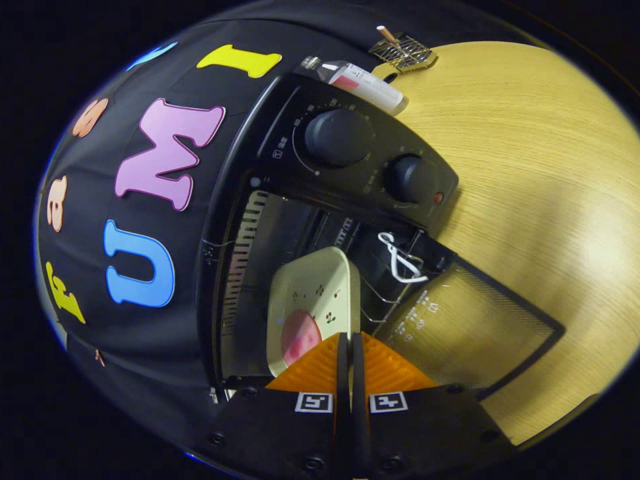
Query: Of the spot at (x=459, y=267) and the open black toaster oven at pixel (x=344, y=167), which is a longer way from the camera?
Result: The spot at (x=459, y=267)
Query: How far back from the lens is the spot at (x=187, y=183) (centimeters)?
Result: 54.6 cm
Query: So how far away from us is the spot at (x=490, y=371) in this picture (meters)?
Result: 0.109 m
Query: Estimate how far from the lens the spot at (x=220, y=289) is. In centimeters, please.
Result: 12.8 cm
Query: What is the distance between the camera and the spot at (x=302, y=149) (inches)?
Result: 4.1 in
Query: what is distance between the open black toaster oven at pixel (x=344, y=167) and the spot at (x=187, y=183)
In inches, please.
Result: 24.3 in
